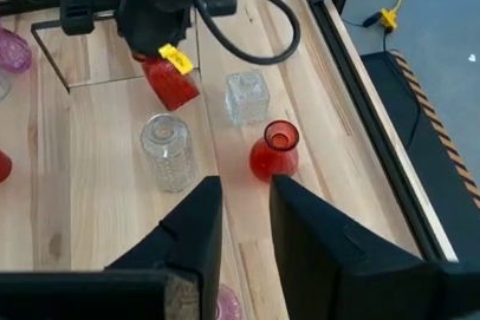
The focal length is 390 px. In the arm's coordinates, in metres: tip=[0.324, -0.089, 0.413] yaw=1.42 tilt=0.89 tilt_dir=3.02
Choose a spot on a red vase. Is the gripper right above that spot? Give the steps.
Red vase: at (274, 156)
Spot straight below the gripper: (229, 307)
Gap right in the picture ~ 0.061 m
Gap up in the picture ~ 0.171 m
Picture right, in the arm's axes = (cos(yaw), sin(yaw)) = (cos(1.42), sin(1.42)) = (0.150, 0.989)
Picture up, in the arm's axes = (-sin(yaw), cos(yaw)) = (-0.989, 0.150)
Move = gap right * picture right + gap up * picture up = 0.061 * (0.150, 0.989) + 0.171 * (-0.989, 0.150) = (-0.160, 0.086) m
Target = tip + move = (0.324, -0.089) + (-0.160, 0.086) = (0.164, -0.003) m
Distance to move = sqrt((-0.160)**2 + 0.086**2) = 0.182 m
Lined up (within 0.02 m)? 0.182 >= 0.02, so no
